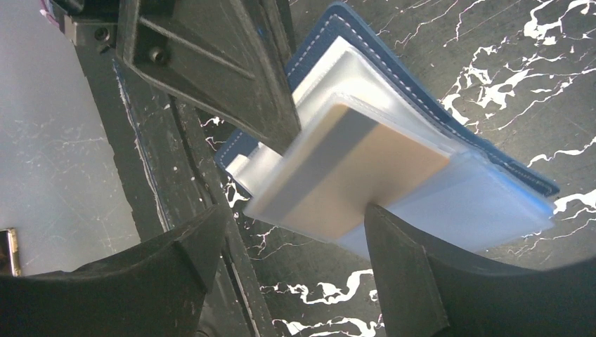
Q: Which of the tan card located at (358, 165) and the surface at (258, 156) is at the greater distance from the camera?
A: the surface at (258, 156)
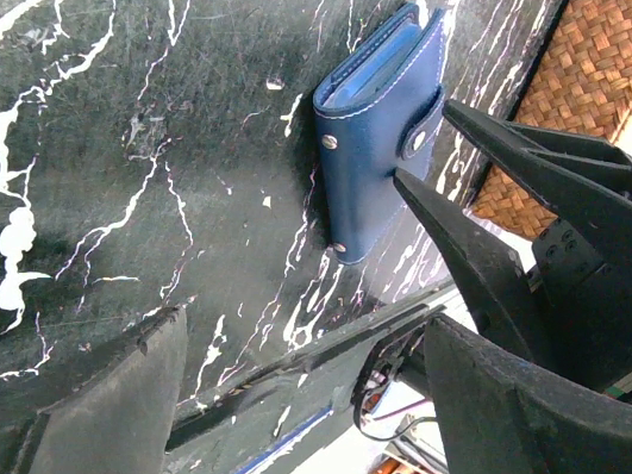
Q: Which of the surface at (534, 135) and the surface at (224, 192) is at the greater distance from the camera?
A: the surface at (534, 135)
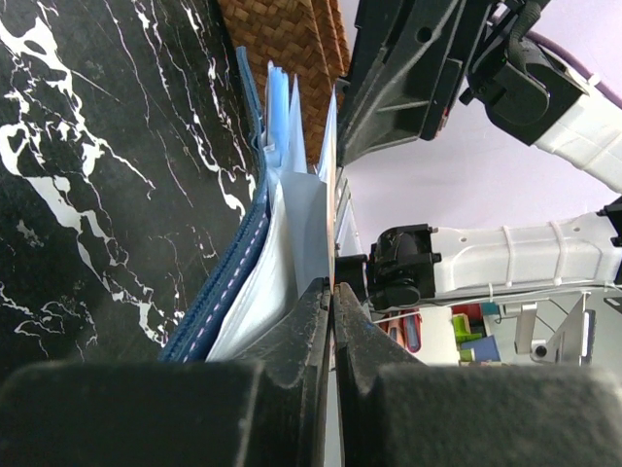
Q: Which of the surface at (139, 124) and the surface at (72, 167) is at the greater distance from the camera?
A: the surface at (139, 124)
